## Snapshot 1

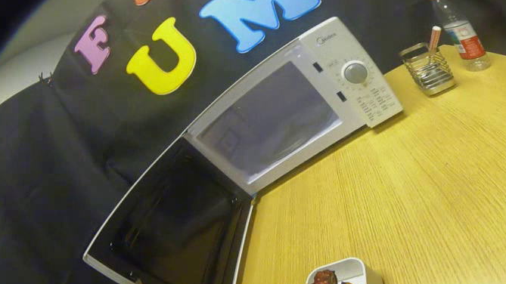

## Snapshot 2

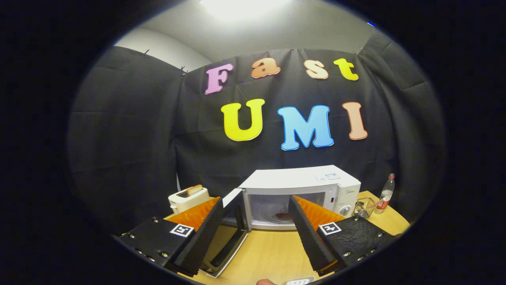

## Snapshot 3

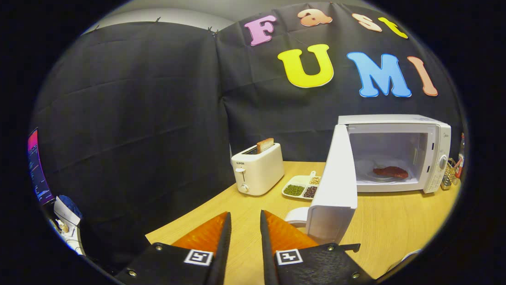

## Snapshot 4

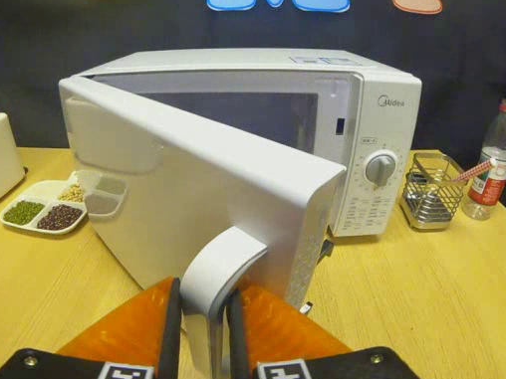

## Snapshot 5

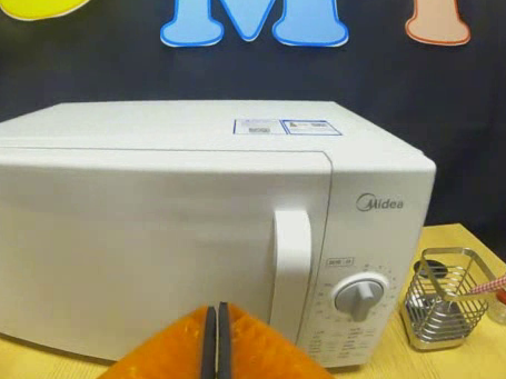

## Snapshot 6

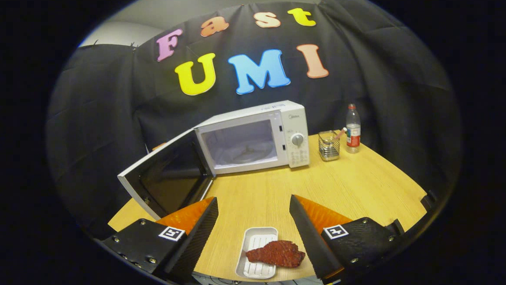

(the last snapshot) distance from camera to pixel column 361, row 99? approx. 26.0 inches
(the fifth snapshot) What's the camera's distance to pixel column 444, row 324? approx. 11.9 inches
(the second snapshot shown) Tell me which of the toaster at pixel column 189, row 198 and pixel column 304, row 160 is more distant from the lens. pixel column 304, row 160
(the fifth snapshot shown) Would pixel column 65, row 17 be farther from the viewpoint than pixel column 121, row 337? yes
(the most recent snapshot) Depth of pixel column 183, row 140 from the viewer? approx. 15.5 inches
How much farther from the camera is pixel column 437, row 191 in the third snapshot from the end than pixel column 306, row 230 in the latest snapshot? 12.6 inches
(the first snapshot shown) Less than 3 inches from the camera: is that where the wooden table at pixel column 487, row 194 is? no
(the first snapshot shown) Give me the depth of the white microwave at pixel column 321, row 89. approx. 15.4 inches
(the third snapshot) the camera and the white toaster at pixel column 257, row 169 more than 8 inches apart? yes
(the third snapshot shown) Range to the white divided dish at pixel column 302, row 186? approx. 19.4 inches
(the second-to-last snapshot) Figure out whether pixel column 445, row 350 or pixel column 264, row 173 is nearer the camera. pixel column 264, row 173
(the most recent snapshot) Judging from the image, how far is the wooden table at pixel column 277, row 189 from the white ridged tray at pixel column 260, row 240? approx. 7.5 inches
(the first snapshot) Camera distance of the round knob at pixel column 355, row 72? approx. 14.1 inches
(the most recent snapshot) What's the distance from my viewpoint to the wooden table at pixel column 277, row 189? approx. 15.7 inches
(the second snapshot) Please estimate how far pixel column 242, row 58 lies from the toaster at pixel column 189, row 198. approx. 48.6 inches
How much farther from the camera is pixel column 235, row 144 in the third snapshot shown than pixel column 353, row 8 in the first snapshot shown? 14.1 inches
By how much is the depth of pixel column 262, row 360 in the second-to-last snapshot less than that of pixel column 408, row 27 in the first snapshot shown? 20.5 inches
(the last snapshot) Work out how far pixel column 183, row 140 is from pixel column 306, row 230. approx. 16.0 inches
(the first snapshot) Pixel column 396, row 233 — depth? approx. 8.4 inches
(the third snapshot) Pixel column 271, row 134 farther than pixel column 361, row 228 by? approx. 26.6 inches
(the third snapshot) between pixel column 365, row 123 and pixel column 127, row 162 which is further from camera pixel column 127, row 162
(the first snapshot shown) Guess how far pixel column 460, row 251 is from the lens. approx. 5.5 inches
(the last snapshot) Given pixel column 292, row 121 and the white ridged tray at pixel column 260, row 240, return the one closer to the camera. the white ridged tray at pixel column 260, row 240
